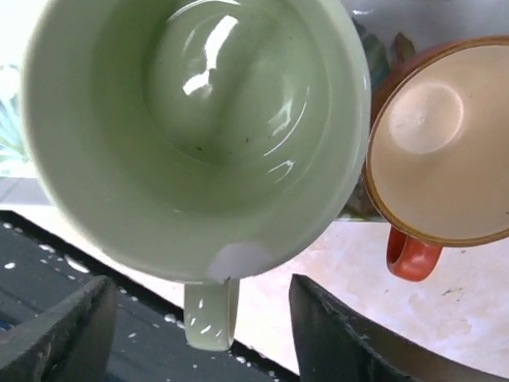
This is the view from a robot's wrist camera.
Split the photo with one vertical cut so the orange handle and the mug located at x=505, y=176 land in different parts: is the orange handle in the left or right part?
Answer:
left
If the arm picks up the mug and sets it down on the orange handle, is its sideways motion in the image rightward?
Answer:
no
